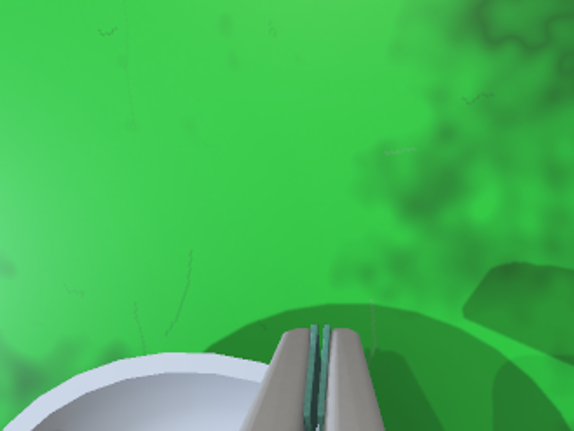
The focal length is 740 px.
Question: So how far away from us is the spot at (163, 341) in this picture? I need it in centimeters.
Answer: 12.9

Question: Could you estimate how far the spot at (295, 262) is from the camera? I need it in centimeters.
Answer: 12.2

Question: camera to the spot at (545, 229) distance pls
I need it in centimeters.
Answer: 11.3

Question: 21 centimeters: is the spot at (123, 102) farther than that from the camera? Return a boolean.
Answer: false

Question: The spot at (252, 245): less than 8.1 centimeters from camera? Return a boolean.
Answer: false

